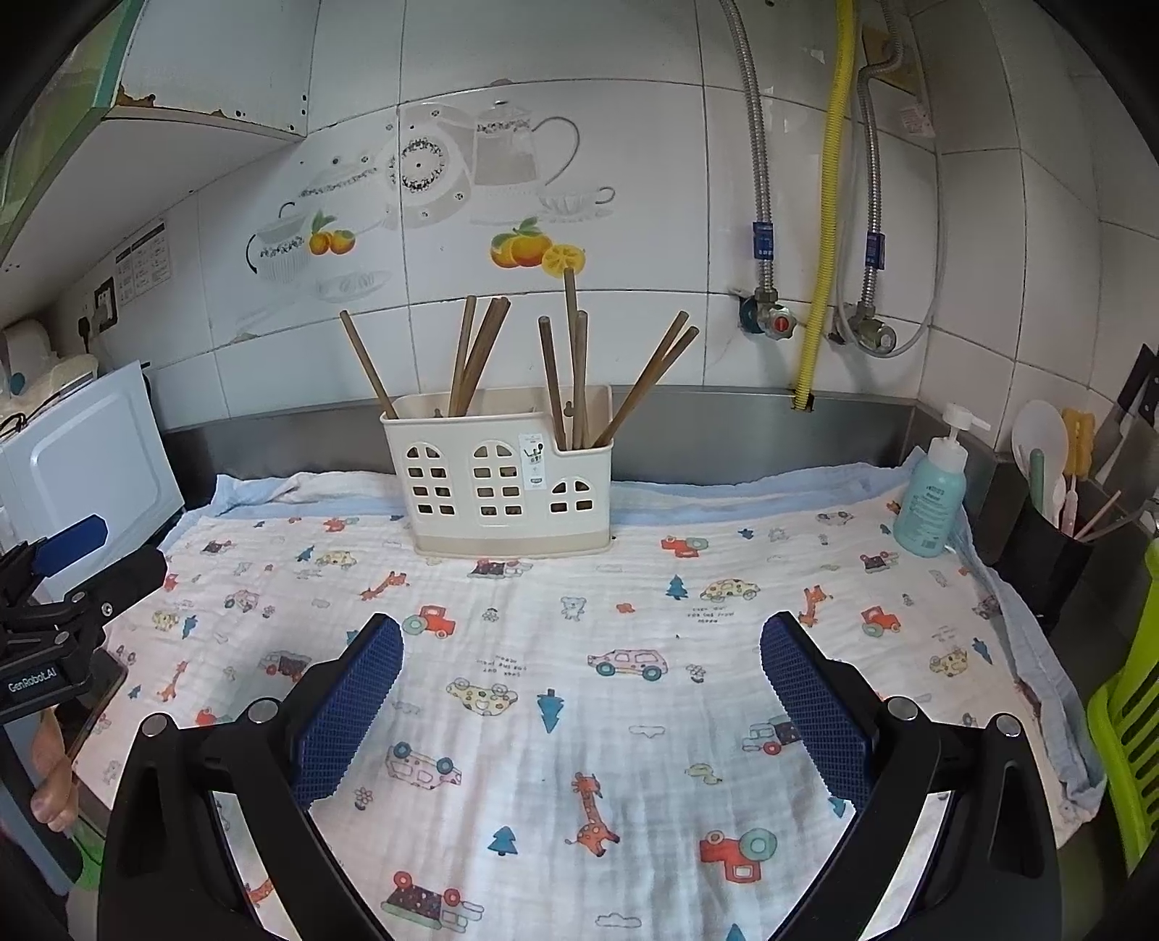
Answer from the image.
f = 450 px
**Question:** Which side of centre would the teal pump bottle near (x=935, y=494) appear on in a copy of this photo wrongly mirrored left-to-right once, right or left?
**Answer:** Left

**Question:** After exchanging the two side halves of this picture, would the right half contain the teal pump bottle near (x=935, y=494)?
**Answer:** No

